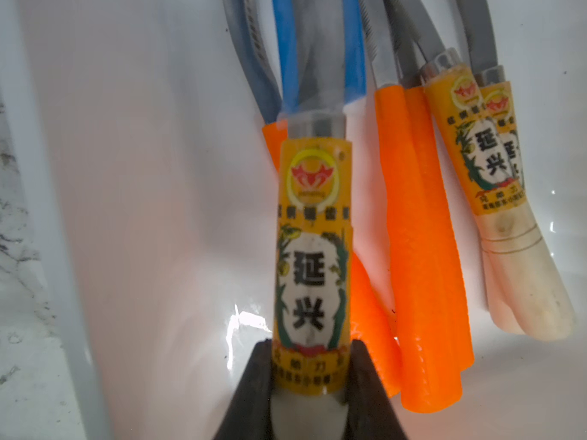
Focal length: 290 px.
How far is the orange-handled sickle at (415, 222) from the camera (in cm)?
13.2
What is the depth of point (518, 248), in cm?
13.8
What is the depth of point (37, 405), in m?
0.145
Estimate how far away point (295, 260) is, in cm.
6.7
